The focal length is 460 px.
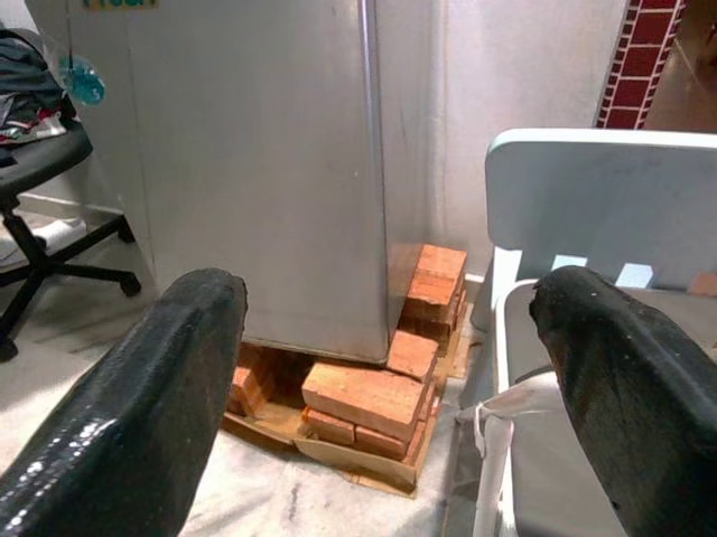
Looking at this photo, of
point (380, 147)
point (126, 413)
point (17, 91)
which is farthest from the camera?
point (17, 91)

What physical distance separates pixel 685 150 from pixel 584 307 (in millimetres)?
512

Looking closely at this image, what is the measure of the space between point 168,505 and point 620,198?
1.907 ft

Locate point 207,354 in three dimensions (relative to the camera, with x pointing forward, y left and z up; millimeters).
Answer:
(75, 25, -15)

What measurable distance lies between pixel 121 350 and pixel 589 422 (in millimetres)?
80

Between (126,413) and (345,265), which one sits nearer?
(126,413)

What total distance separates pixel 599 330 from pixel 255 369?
893 millimetres

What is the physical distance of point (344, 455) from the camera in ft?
2.653

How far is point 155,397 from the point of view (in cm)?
6.0

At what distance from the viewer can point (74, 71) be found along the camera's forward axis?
1.905ft

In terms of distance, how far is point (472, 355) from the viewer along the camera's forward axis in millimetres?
1019

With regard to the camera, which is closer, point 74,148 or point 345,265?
point 345,265

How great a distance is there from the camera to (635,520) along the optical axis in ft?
0.230

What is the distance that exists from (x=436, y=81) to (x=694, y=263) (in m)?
0.529

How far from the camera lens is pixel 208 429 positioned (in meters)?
0.078

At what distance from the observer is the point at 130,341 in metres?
0.067

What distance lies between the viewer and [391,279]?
2.340ft

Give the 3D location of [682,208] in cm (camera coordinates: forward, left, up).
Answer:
(51.3, -37.4, 6.2)

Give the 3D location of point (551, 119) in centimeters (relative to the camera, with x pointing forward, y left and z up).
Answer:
(81.8, -35.5, 26.2)

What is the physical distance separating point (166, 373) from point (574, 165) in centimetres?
54.6

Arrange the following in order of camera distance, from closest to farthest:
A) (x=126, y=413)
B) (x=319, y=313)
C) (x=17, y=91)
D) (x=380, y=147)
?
(x=126, y=413), (x=380, y=147), (x=319, y=313), (x=17, y=91)

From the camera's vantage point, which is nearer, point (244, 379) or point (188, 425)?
point (188, 425)

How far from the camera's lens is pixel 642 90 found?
725 millimetres
